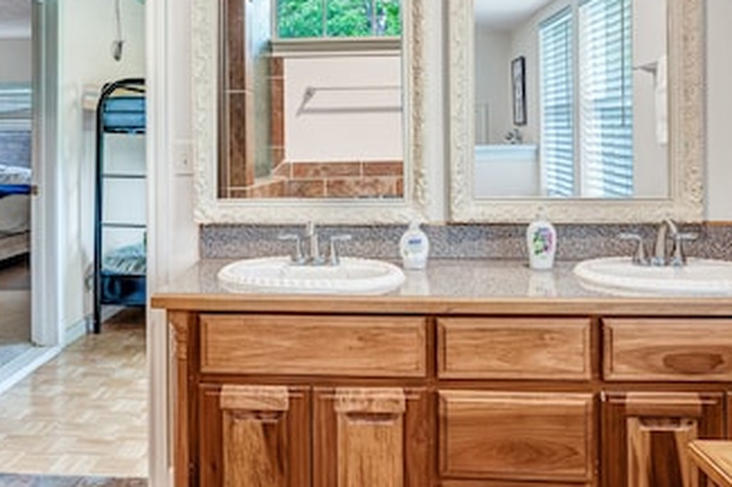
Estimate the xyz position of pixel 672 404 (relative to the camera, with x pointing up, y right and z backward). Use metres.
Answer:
(-0.39, 0.75, -1.99)

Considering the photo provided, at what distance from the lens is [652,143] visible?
2.46 m

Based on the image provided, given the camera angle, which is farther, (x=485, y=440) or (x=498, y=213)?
(x=498, y=213)

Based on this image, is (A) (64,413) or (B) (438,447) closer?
(B) (438,447)

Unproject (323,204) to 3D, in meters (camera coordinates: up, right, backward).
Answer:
(0.13, -0.15, -2.46)

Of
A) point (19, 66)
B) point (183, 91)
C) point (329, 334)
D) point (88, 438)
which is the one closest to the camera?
point (329, 334)

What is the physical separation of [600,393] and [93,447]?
1.96m

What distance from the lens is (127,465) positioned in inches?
110

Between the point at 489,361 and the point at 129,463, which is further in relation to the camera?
the point at 129,463

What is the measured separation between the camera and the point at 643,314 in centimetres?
196

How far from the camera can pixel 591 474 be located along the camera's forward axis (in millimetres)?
2007

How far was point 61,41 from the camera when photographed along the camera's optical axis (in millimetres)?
4052

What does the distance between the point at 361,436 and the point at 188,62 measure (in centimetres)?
129

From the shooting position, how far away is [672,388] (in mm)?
1995

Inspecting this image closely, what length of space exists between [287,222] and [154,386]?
0.71 metres

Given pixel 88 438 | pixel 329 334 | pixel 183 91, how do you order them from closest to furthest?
pixel 329 334 → pixel 183 91 → pixel 88 438

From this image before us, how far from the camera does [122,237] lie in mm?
4835

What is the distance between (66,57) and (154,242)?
228 cm

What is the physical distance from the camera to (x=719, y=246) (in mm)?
2503

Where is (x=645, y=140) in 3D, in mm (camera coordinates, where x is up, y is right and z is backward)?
(334, 880, -2457)

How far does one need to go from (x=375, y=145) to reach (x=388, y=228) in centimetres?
28

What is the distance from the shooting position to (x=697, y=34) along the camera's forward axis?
239cm

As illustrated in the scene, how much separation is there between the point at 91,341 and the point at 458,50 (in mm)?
3113
